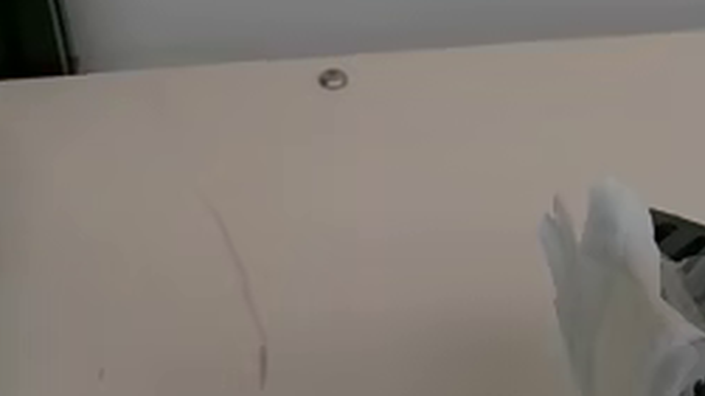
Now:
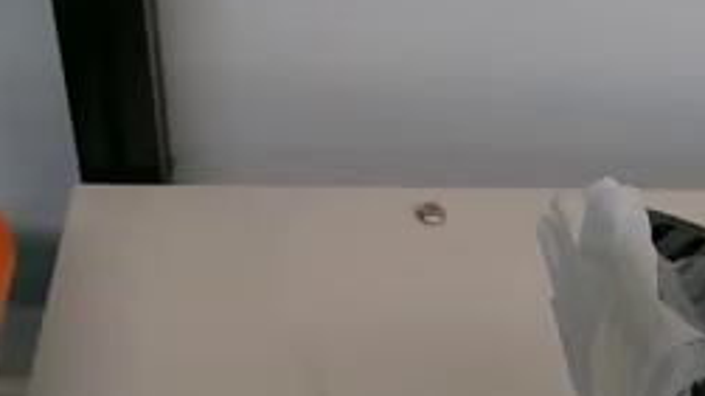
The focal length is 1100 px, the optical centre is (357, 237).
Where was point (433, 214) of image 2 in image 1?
[339, 78]
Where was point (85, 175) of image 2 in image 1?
out of view
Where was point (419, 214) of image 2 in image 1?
[325, 80]
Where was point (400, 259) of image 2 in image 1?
[304, 119]
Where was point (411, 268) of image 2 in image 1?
[315, 125]
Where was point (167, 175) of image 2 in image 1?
[69, 63]
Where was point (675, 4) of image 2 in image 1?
out of view
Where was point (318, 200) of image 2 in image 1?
[219, 74]
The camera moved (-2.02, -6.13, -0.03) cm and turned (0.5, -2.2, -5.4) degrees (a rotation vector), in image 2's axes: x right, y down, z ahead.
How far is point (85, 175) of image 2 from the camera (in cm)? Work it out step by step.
Same point in image 1: out of view, so can't triangulate
Estimated depth ≈ 53.8 cm
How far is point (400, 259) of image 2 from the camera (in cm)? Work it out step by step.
Same point in image 1: (304, 119)
Lens distortion: small
Without the rotation = (304, 119) rotated by (-0.5, 2.2, 5.4) degrees = (357, 126)
Parallax in y = 126 - 259 = -133 px
Pixels from centre = 126 - 237 = -111 px
Depth = (focal length × move down - pixels from centre × move ahead) / parallax = (1100 × (-6.13) - (-111) × (-0.03)) / (-133) = (-6743 - 3.33) / (-133) = -6746.33 / (-133) = 50.7 cm
